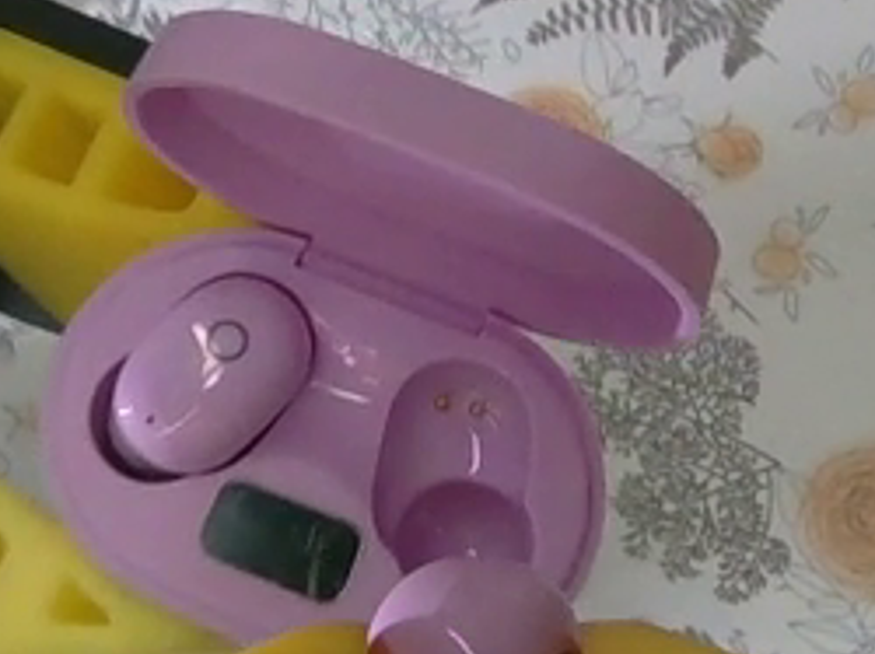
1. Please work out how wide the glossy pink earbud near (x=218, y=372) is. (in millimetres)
15
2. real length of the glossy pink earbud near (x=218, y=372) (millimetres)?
22
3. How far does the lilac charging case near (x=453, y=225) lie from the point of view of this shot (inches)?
6
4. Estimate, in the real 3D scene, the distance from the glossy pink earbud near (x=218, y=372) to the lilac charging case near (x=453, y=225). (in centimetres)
3
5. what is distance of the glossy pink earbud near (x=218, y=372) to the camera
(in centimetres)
14
